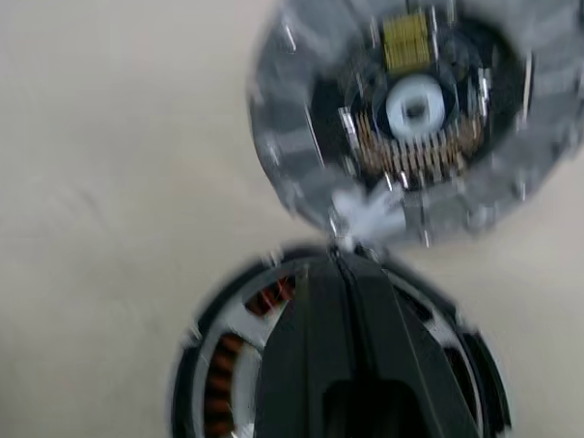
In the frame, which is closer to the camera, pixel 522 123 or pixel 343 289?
pixel 343 289

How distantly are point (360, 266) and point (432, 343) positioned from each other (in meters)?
0.023

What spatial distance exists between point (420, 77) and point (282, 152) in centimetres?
4.5

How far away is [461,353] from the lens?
0.100 meters

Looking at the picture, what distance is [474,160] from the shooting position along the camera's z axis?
11.1cm

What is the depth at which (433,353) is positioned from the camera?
2.45 inches

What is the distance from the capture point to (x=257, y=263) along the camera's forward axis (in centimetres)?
10.7

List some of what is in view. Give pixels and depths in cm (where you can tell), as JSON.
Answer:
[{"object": "motor housing", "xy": [219, 378], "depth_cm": 10.5}, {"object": "lid", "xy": [421, 107]}]

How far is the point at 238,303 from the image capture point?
0.107 metres

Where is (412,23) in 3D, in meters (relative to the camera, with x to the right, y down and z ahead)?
(0.032, -0.052, 0.101)

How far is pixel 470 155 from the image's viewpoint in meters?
0.111

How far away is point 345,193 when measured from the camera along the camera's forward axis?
4.54 inches

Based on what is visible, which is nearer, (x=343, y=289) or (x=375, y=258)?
(x=343, y=289)

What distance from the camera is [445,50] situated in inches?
4.08

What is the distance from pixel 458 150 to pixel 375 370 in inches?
3.01

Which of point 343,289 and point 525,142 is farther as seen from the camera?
point 525,142

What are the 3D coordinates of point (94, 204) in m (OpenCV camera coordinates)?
(-0.082, -0.006, 0.156)
